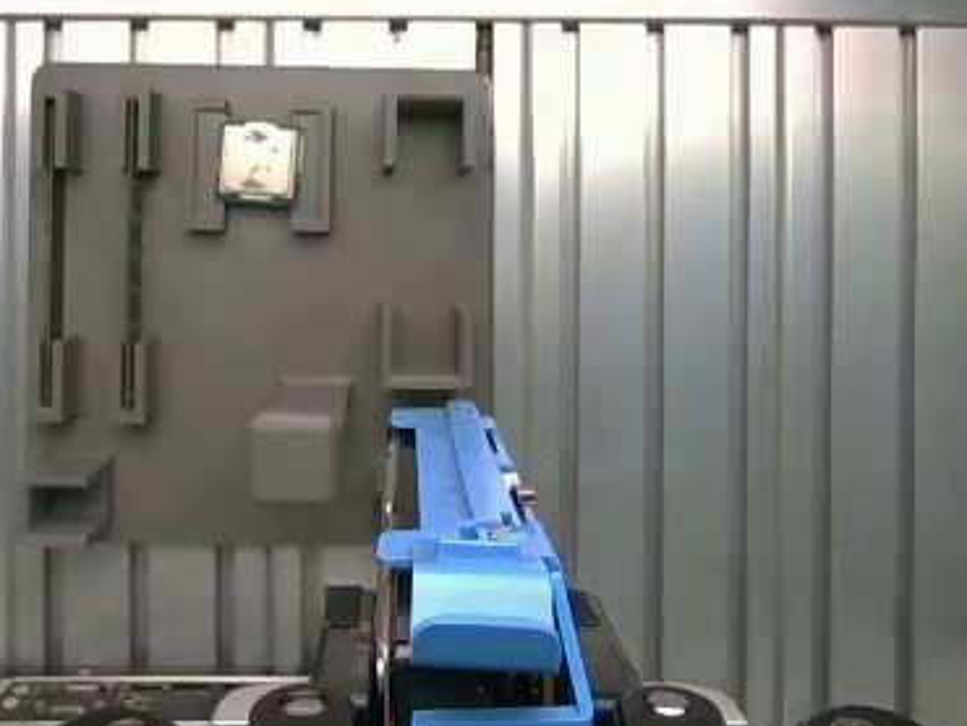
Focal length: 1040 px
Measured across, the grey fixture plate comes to 205 mm.
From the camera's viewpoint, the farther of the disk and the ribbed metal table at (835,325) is the ribbed metal table.
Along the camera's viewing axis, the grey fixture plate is 466 mm out.
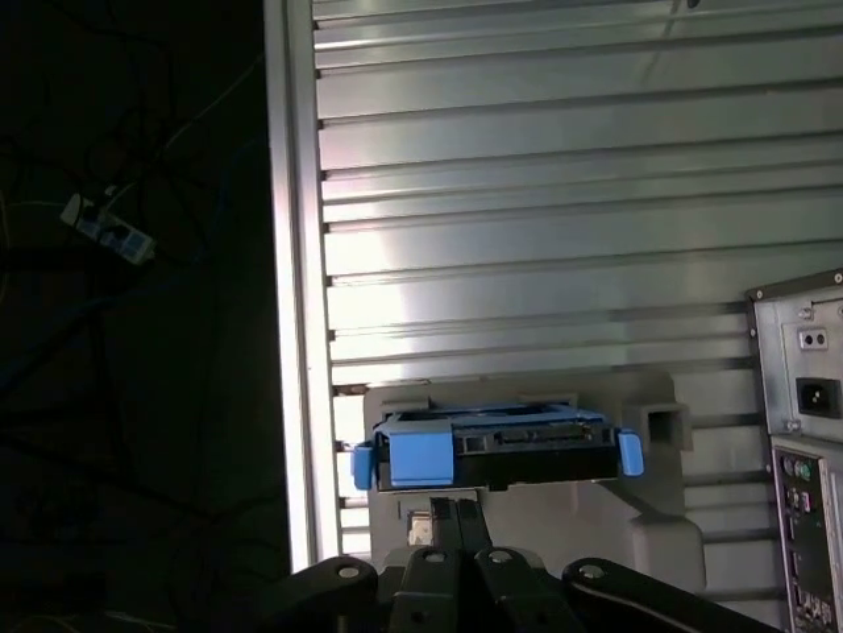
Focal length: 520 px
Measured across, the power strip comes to 78 mm.
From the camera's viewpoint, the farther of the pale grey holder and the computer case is the computer case.
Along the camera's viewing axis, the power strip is 1230 mm out.
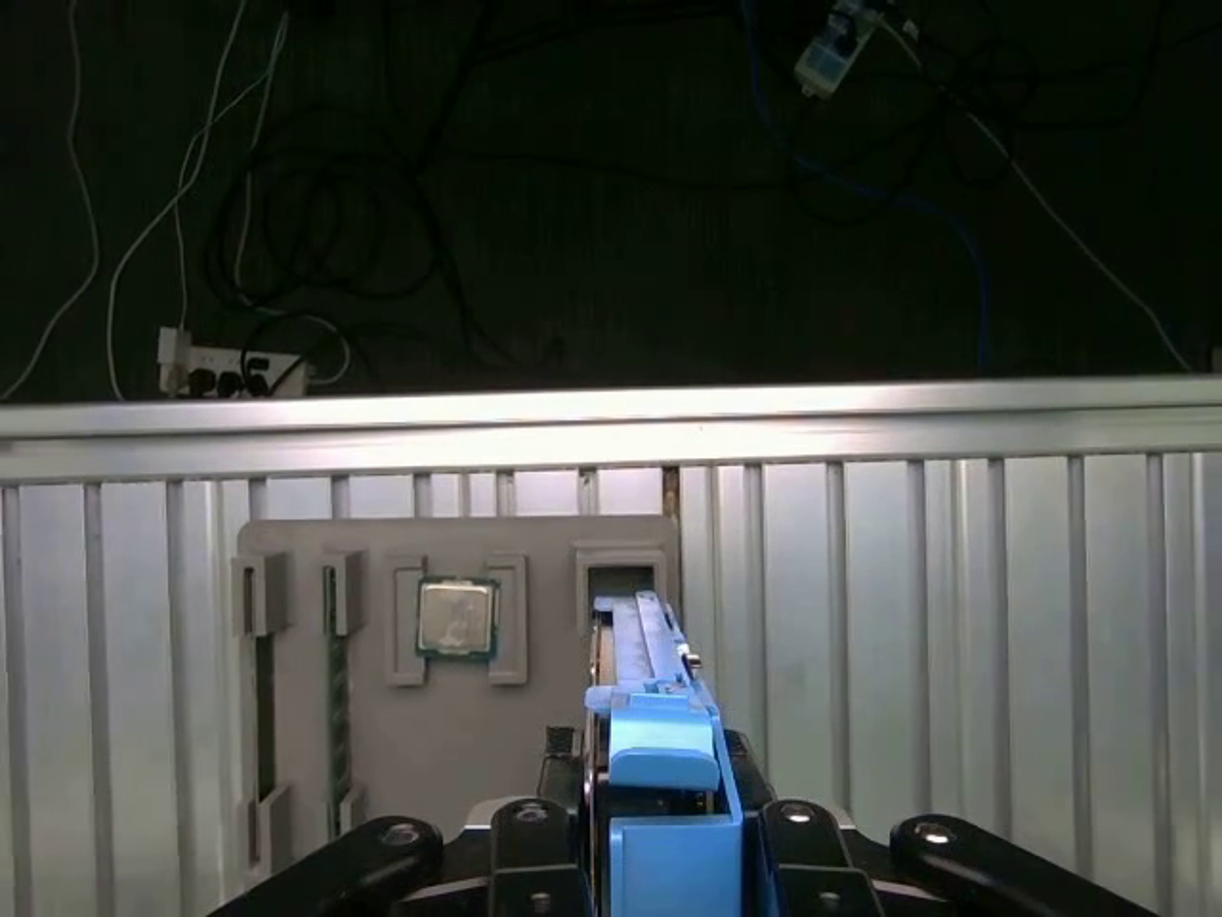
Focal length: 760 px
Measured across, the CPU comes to 35 mm.
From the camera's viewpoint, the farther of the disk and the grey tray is the grey tray.
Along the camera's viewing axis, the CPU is 341 mm out.
